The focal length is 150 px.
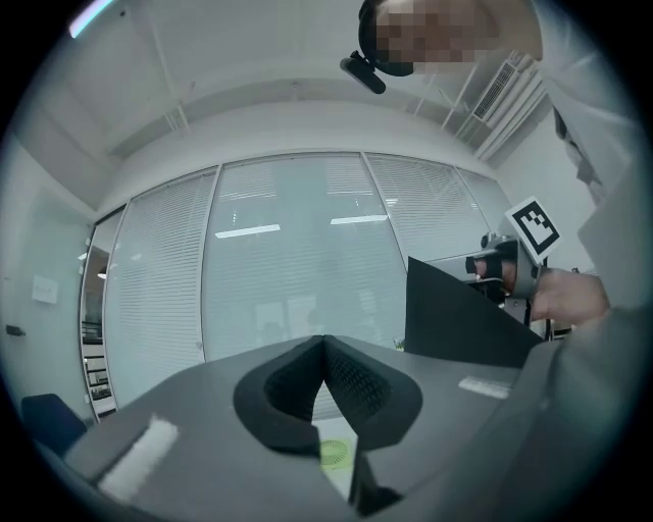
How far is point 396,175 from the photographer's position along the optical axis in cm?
102.9

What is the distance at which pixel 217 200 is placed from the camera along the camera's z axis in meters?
0.820

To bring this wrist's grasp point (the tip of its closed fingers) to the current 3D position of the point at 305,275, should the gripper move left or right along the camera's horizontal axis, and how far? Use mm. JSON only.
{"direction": "left", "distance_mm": 111}

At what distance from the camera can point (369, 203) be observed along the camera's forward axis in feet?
2.945

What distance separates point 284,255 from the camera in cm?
74.0

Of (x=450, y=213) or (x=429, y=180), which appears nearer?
(x=450, y=213)

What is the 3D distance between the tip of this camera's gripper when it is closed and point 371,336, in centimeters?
64.4

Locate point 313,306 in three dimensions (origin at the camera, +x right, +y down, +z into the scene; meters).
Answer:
(-0.062, 0.208, 0.674)

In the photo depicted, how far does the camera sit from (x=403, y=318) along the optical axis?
26.79 inches

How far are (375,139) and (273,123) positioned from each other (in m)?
0.969

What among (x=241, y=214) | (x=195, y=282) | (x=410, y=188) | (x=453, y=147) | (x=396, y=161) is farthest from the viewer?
(x=453, y=147)

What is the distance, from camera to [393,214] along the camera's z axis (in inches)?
34.91

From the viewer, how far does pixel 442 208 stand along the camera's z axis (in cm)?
97.3

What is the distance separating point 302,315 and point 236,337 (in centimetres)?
32.7

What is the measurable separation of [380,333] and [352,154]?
4.067 ft

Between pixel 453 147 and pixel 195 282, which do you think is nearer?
pixel 195 282

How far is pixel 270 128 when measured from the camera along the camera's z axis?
1.090 metres

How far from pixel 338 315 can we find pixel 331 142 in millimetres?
1283

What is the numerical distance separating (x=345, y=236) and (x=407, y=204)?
0.527 metres

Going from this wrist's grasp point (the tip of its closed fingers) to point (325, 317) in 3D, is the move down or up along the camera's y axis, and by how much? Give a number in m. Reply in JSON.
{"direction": "down", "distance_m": 0.203}

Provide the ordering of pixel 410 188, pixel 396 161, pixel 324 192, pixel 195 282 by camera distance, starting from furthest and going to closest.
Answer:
pixel 396 161, pixel 410 188, pixel 324 192, pixel 195 282

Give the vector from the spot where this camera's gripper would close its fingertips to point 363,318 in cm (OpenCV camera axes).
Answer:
(15.9, 21.5, 56.3)

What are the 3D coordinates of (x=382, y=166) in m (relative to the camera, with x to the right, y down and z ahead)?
(0.423, -0.729, 1.048)

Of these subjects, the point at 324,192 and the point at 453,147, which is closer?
the point at 324,192

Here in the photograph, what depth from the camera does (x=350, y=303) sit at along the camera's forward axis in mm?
691

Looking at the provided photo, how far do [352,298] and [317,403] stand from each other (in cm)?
51.0

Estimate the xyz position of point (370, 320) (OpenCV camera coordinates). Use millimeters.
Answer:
(201, 280, 671)
